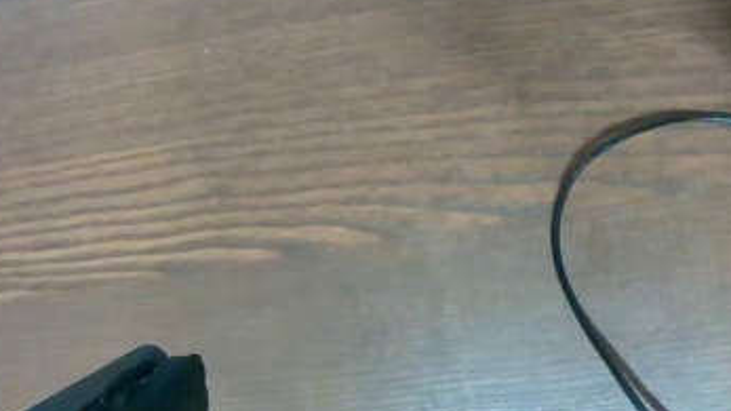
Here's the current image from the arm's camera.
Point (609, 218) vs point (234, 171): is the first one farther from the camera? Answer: no
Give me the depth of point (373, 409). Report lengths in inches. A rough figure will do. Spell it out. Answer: sixteen inches
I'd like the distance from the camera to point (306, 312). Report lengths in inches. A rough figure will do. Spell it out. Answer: sixteen inches
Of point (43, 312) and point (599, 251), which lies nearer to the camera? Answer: point (599, 251)
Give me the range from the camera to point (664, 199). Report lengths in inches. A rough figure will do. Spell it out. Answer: fifteen inches
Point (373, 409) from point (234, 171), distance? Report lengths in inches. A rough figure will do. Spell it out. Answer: six inches
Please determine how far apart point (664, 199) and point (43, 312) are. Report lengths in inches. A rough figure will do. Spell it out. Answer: fifteen inches
